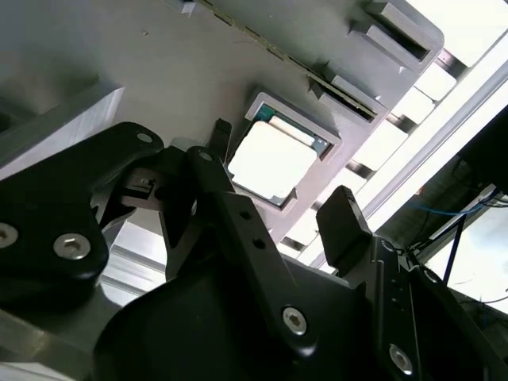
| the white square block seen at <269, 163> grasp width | 4.3 cm |
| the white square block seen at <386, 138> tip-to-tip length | 3.1 cm |
